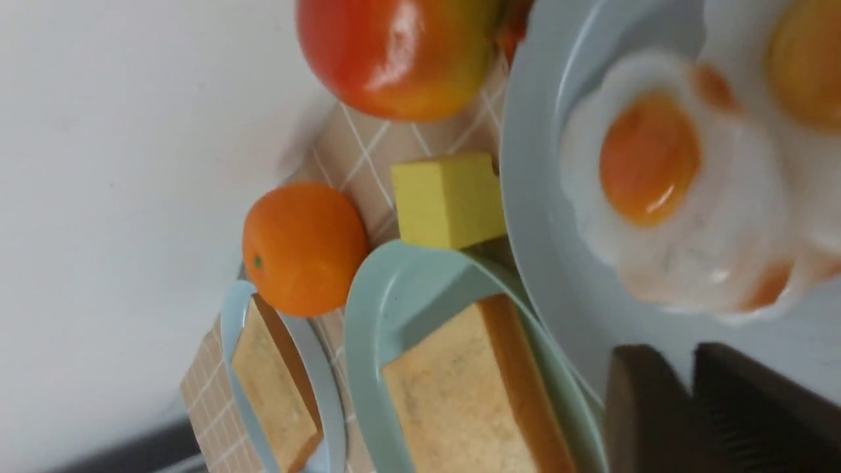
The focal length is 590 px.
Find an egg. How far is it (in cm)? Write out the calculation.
Pixel: (675, 189)
Endpoints: (657, 50), (691, 312)
Size in the image = √((691 − 657)² + (312 − 50)²) = 264 px
True size ≈ 7.5 cm
Depth = focal length × true size ÷ size in the image = 590 × 7.5 ÷ 264 = 16.8 cm
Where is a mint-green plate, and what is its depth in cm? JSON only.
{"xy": [416, 283], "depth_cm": 31.0}
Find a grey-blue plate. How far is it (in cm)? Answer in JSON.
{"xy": [585, 31], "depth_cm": 19.3}
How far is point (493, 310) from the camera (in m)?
0.237
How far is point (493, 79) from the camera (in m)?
0.236
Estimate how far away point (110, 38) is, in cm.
23.3
